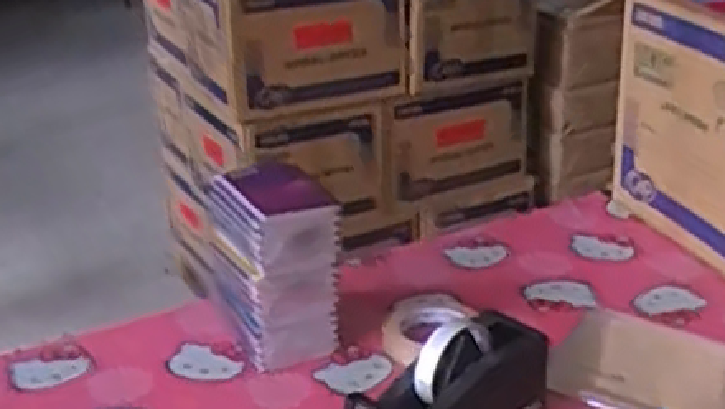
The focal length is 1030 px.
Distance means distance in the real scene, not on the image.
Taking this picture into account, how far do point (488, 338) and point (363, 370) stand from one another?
17.2 cm

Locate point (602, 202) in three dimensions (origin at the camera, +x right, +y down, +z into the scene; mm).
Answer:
(348, -4, 1478)

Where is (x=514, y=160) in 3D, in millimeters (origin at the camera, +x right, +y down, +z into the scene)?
(439, -126, 2952)

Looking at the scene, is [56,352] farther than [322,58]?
No

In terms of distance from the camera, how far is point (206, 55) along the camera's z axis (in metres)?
2.494

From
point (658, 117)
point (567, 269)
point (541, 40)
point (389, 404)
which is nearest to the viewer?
point (389, 404)

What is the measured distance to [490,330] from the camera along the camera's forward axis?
95.7cm

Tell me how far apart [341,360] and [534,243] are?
378mm

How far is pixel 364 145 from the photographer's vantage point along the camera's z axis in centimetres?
252.4

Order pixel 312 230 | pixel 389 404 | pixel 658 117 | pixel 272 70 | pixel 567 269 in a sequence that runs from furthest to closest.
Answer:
pixel 272 70 → pixel 658 117 → pixel 567 269 → pixel 312 230 → pixel 389 404

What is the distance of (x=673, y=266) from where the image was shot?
1271mm

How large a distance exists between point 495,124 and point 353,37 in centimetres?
54.1

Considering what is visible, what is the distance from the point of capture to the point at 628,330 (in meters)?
1.171

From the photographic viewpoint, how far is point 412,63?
2653mm

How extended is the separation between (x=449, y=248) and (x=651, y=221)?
0.323 metres

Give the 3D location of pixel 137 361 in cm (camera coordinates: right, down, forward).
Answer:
(-23.8, 16.7, 111.2)

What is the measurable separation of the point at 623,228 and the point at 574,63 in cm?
138.4

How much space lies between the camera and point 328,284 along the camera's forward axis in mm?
1071

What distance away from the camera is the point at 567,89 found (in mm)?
2842

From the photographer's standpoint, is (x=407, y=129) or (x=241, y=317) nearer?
(x=241, y=317)

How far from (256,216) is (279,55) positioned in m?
1.383

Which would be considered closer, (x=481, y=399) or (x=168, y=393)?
(x=481, y=399)

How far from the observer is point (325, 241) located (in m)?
1.053
